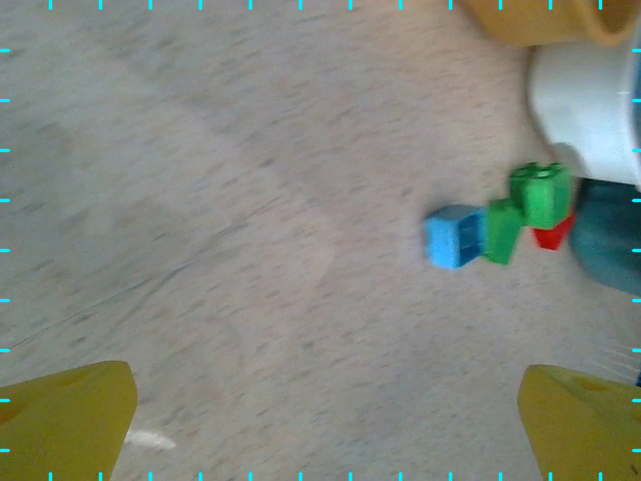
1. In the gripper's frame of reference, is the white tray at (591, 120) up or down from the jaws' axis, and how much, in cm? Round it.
3 centimeters up
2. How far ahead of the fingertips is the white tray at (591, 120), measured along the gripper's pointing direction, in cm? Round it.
20 centimeters
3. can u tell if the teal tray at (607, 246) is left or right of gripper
right
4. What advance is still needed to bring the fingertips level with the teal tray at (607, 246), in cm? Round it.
24 centimeters
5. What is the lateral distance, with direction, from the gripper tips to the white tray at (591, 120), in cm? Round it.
17 centimeters right
